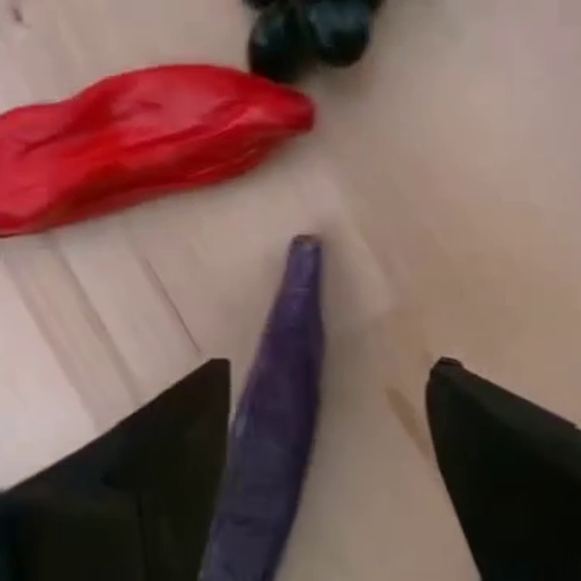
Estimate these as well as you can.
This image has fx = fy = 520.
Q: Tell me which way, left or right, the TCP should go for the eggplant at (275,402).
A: left
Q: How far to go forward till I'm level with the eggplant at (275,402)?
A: 3.6 centimeters
